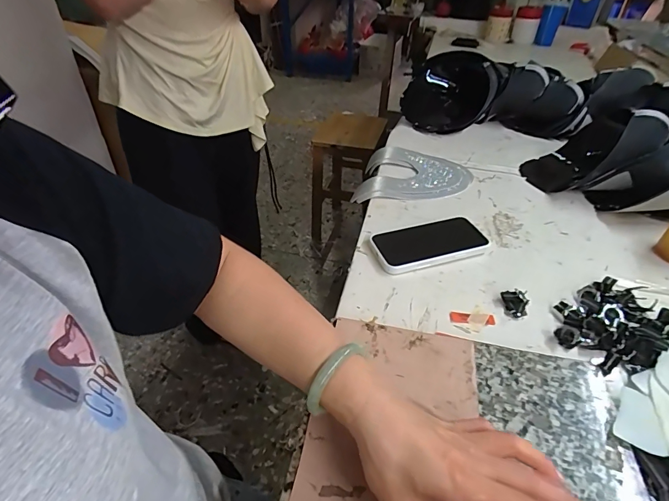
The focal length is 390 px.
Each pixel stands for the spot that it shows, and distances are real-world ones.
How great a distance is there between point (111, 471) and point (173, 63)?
2.470ft

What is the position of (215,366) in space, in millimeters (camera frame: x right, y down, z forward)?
(-376, 369, 1241)

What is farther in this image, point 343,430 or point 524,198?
point 524,198

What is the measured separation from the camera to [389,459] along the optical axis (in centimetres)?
26.8

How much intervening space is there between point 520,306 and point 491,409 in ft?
0.552

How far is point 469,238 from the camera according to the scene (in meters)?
0.571

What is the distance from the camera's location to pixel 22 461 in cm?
16.6

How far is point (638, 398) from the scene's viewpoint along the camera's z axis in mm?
384

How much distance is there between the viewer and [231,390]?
1176 mm

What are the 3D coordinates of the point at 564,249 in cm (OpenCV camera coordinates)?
(34.0, -0.1, 58.1)

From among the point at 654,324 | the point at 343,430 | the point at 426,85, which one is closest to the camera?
the point at 343,430

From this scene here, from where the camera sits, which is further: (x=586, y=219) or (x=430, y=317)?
(x=586, y=219)

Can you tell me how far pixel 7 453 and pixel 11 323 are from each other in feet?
0.186

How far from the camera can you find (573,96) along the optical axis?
34.01 inches

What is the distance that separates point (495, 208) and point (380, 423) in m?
0.498

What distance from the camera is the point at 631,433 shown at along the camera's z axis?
343 mm

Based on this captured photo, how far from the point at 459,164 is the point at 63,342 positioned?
29.04 inches

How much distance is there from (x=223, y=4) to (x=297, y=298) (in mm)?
689

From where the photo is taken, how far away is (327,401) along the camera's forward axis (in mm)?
304

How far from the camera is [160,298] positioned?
0.306 metres

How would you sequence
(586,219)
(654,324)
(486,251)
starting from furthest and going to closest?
(586,219)
(486,251)
(654,324)

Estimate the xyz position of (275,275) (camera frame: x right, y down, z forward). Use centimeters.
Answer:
(-5.7, 2.4, 37.6)

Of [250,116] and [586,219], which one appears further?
[250,116]
